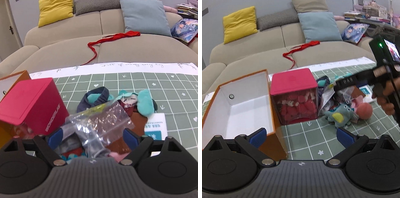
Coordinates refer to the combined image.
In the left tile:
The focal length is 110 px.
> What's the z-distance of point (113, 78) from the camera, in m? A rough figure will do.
Around 0.38 m.
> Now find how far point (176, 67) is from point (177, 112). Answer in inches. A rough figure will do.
About 11 in.
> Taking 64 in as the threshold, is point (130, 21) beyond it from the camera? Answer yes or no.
no
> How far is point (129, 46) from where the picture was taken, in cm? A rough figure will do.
Roughly 59 cm.
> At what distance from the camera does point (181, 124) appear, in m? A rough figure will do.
About 0.22 m.
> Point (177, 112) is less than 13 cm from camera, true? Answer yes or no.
no
